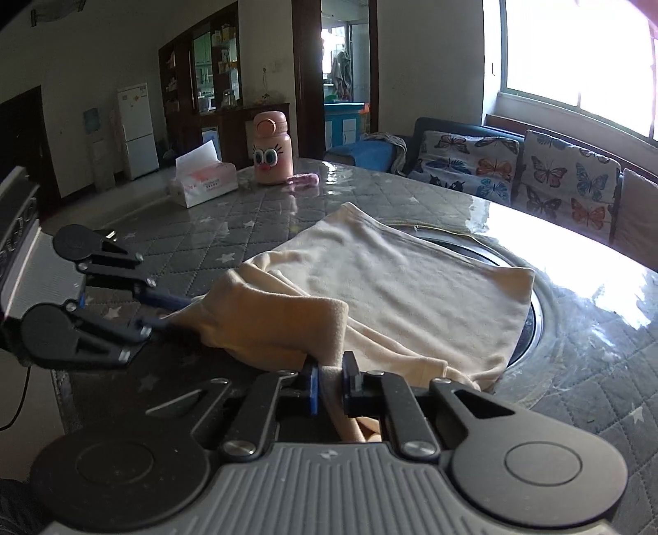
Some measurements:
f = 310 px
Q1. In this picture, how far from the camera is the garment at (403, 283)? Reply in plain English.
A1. It's 0.32 m away.

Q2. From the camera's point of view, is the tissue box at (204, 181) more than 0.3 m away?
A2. Yes.

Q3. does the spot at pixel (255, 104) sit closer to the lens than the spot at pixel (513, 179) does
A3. No.

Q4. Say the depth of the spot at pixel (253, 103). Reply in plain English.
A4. Estimated at 2.59 m.

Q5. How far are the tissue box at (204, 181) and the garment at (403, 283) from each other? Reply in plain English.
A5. approx 0.43 m

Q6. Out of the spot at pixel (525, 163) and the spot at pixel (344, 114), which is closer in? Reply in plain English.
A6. That would be the spot at pixel (525, 163).

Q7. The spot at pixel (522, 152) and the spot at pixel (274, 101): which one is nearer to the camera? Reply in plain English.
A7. Pretty sure it's the spot at pixel (522, 152).

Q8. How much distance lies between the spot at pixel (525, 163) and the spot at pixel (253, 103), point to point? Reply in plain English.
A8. Somewhere around 2.50 m.

